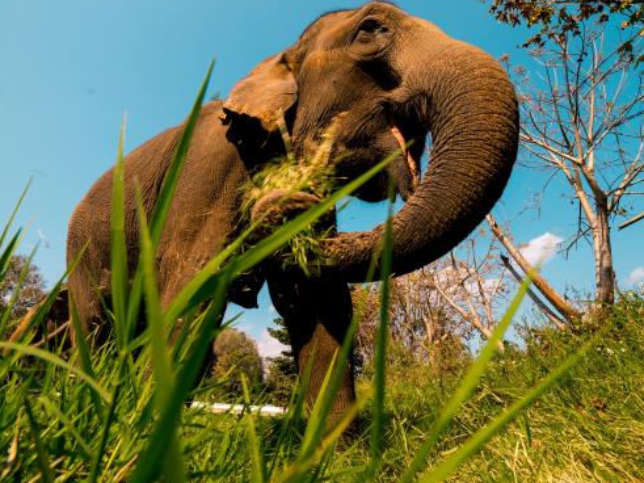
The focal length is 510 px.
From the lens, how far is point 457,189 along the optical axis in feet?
9.09

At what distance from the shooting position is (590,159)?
1584 centimetres

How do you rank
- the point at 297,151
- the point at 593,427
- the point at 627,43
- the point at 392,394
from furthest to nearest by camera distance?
the point at 627,43 > the point at 392,394 > the point at 297,151 > the point at 593,427

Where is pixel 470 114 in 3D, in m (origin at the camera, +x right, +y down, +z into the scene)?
(0.88, -0.75, 2.96)

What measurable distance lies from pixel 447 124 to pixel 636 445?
6.40 ft

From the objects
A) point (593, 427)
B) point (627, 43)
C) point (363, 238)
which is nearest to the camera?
point (593, 427)

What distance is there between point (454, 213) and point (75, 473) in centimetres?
218

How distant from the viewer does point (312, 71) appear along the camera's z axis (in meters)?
4.10

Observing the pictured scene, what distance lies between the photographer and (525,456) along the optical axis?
1937 mm

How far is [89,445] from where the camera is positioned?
1.06 meters

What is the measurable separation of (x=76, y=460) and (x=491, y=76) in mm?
2933

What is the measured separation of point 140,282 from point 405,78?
336 centimetres

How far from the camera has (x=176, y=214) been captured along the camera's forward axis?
3.93 meters

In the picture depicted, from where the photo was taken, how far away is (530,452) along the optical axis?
6.35 ft

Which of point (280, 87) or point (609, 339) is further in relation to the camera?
point (280, 87)

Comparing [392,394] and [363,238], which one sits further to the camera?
[392,394]

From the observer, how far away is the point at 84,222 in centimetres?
608

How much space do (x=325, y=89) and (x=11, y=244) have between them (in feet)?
11.0

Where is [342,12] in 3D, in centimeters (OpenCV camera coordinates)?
(19, -204, 442)

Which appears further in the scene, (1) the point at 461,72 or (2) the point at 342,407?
(2) the point at 342,407

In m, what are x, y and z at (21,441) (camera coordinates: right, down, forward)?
(-0.61, 0.41, 1.05)

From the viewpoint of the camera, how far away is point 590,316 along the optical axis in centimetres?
480

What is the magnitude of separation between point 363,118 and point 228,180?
1130mm
